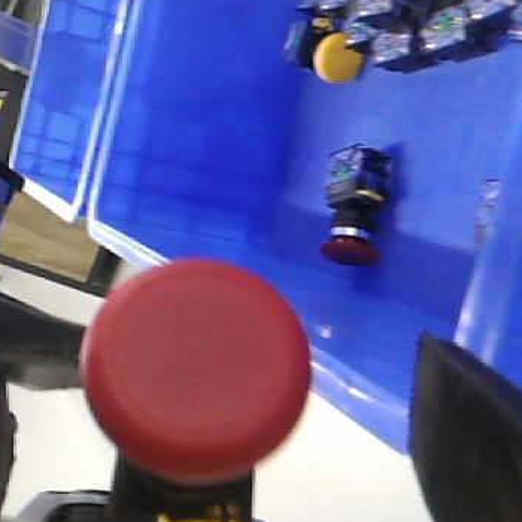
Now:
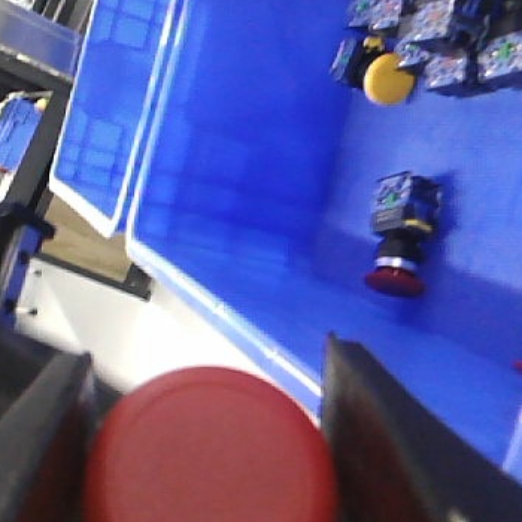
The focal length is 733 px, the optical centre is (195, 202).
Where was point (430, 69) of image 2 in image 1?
[377, 45]
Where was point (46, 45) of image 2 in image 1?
[2, 37]
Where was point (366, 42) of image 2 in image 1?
[316, 23]
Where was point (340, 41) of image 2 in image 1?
[292, 22]
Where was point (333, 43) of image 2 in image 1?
[285, 26]
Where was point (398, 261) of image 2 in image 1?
[352, 230]
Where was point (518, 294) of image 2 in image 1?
[463, 253]
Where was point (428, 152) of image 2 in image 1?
[378, 126]
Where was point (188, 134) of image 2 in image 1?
[146, 116]
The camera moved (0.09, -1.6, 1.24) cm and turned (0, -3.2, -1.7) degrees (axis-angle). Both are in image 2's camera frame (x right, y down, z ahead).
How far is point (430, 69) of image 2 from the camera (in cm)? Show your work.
In image 1: (377, 45)
Lens distortion: small
Corrected for the turn = (377, 45) rotated by (0, 3.2, 1.7) degrees = (426, 49)
Disparity in y = 49 − 69 = -20 px
Pixels from centre = 49 − 202 = -153 px
Depth = (focal length × move down − pixels from centre × move ahead) / disparity = (733 × (-1.6) − (-153) × 1.24) / (-20) = (-1172.8 − (-189.72)) / (-20) = -983.08 / (-20) = 49.2 cm
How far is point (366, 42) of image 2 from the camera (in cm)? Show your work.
In image 1: (316, 23)
Lens distortion: small
Corrected for the turn = (316, 23) rotated by (0, 3.2, 1.7) degrees = (364, 25)
Disparity in y = 25 − 42 = -17 px
Pixels from centre = 25 − 202 = -177 px
Depth = (focal length × move down − pixels from centre × move ahead) / disparity = (733 × (-1.6) − (-177) × 1.24) / (-17) = (-1172.8 − (-219.48)) / (-17) = -953.32 / (-17) = 56.1 cm
